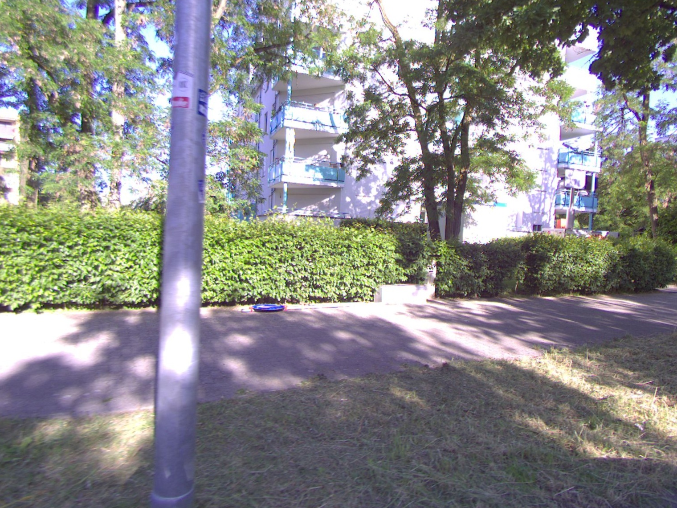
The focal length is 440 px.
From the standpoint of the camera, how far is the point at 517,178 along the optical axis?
15756 millimetres

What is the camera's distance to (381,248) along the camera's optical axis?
885 centimetres

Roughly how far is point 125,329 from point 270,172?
20205mm

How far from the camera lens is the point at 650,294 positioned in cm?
1256

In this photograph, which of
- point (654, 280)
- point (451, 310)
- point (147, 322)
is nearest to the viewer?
point (147, 322)

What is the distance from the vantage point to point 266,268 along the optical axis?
25.2 ft

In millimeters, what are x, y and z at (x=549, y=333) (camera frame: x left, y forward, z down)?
(-3243, 6726, 1173)

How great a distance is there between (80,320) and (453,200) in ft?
42.5

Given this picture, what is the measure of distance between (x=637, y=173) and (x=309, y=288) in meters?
17.6

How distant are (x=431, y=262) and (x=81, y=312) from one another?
22.4 feet

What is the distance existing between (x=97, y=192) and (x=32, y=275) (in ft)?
36.5

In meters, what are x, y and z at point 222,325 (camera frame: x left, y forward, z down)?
(1.61, 6.08, 0.95)

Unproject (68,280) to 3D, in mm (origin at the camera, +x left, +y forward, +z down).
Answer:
(4316, 7019, 408)

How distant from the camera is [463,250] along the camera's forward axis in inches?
396

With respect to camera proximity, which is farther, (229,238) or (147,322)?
(229,238)

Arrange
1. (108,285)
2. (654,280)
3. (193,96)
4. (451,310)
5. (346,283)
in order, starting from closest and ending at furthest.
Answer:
1. (193,96)
2. (108,285)
3. (451,310)
4. (346,283)
5. (654,280)

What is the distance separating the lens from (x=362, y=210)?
83.1 ft

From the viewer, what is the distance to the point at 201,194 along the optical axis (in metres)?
1.96

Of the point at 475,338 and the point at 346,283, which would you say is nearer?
the point at 475,338

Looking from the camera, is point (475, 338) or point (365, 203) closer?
point (475, 338)

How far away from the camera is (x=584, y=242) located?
1193 centimetres

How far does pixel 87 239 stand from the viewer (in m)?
6.44

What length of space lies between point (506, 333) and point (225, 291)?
4.63 meters
